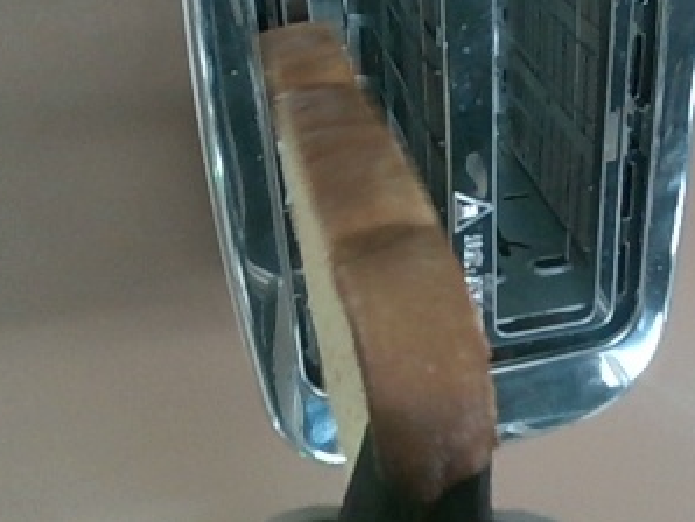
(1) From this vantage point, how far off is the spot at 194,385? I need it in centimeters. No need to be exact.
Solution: 54 cm or so.
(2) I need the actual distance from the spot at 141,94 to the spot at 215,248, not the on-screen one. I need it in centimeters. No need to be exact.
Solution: Somewhere around 9 cm.
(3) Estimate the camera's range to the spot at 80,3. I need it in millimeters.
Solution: Roughly 414 mm.
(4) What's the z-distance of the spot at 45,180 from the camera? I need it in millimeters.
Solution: Estimated at 458 mm.
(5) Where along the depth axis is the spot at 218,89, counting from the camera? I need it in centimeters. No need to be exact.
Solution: 26 cm or so.
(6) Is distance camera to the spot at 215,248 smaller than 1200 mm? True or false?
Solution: True
